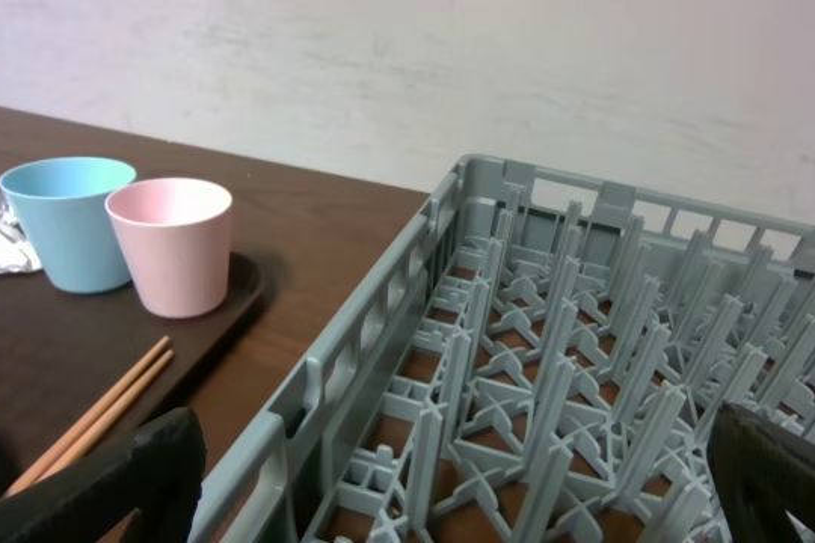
Which half of the frame is the better place to drop a tool that must not touch the light-blue cup, right or left? Answer: right
If I crop the image to keep only what lies left of the gripper, will the light-blue cup still be in the crop? Answer: yes
